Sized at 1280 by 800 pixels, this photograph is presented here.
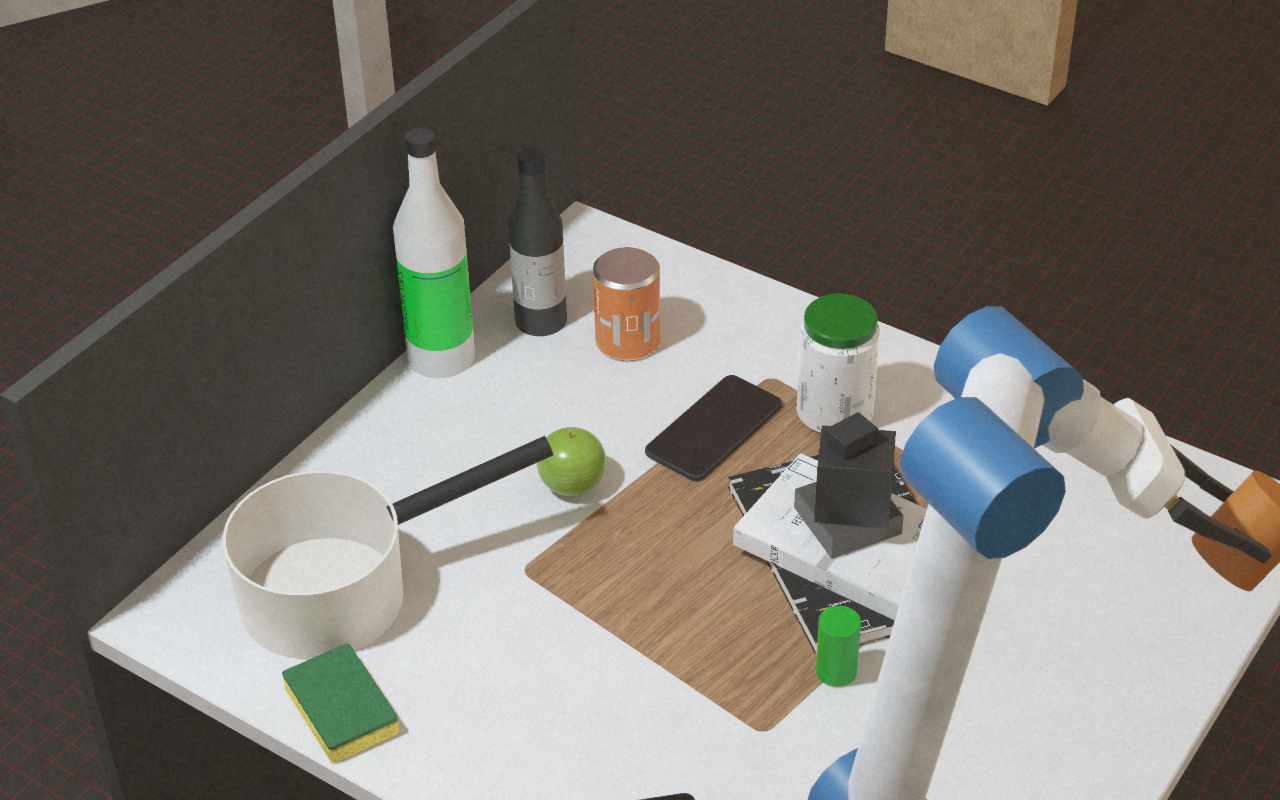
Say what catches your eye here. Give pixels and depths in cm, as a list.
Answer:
- sponge (340, 702): 207.0 cm
- box (855, 484): 213.3 cm

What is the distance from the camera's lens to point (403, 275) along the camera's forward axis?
7.774ft

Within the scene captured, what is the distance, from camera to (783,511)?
87.70 inches

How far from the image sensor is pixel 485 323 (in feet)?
8.268

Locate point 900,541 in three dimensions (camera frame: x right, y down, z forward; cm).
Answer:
(26.0, 14.1, 219.4)

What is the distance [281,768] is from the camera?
2597mm

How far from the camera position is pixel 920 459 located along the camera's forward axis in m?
1.565

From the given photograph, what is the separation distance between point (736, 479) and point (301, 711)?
0.519 metres

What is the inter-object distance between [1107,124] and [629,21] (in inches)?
41.17

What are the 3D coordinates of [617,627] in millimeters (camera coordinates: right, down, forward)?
(-22, 224, 2168)

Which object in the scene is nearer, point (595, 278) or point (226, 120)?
point (595, 278)

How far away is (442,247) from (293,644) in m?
0.464

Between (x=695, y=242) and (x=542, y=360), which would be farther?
(x=695, y=242)

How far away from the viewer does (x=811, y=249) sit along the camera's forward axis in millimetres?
4139

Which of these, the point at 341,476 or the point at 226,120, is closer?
the point at 341,476

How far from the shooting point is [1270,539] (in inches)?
70.67

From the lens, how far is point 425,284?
2.361 m

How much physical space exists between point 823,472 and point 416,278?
51.7 cm
